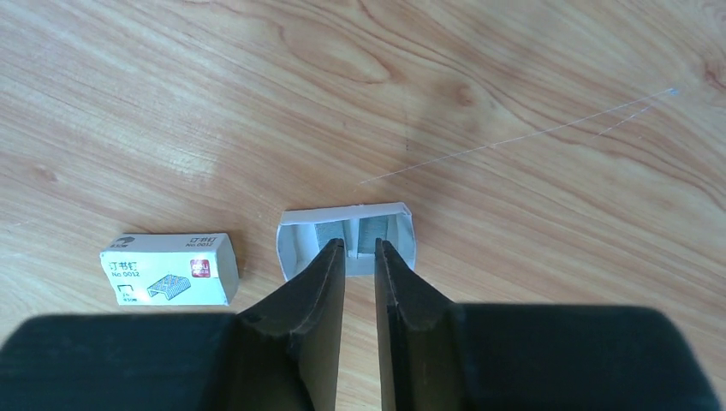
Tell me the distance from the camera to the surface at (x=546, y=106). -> Maybe 5.8 inches.
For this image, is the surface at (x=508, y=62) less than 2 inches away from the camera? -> No
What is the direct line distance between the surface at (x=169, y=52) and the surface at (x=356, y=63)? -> About 2.8 inches, straight-line.
